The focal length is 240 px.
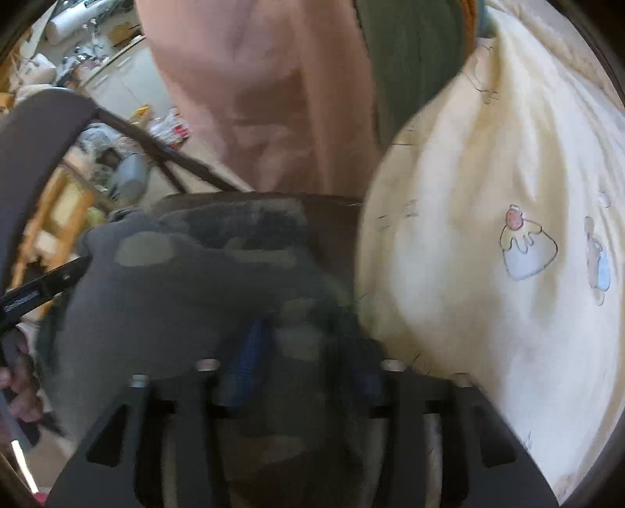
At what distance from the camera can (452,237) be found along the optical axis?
0.269 ft

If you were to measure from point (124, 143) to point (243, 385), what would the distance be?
185.1 centimetres

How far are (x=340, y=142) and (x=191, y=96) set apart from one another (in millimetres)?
263

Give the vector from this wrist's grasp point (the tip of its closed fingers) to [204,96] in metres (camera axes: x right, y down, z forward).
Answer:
(-0.164, -0.303, 0.174)

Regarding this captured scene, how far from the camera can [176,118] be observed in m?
1.224

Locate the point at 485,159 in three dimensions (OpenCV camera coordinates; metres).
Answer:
(0.072, -0.039, 0.069)

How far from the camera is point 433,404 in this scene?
0.062 meters

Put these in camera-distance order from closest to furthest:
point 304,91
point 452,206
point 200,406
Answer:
1. point 200,406
2. point 452,206
3. point 304,91

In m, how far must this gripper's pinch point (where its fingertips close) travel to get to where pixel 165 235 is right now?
0.102

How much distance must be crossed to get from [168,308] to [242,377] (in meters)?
0.056

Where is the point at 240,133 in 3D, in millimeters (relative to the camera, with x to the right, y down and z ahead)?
(-113, -223, 376)

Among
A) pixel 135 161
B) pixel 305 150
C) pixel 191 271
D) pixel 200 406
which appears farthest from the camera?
pixel 135 161

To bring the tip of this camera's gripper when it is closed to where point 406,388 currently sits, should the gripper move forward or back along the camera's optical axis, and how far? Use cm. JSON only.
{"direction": "back", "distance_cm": 6.2}

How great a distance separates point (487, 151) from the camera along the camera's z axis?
2.68 inches

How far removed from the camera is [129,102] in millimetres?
1124

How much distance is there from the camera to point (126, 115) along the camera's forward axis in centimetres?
115.2

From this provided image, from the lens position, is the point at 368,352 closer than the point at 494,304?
No

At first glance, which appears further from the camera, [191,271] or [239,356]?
[191,271]

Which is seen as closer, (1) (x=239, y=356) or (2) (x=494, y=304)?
(2) (x=494, y=304)

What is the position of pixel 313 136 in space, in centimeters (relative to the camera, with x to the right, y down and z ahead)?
(1.4, -18.7, 33.3)

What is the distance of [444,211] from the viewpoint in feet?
0.280

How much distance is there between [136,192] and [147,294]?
1415mm

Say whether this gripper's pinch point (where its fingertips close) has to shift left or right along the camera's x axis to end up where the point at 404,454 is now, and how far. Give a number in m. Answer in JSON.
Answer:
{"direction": "right", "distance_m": 0.025}

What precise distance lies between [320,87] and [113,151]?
167.1cm

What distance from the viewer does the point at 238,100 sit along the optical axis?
31.2 centimetres

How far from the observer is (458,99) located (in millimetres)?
75
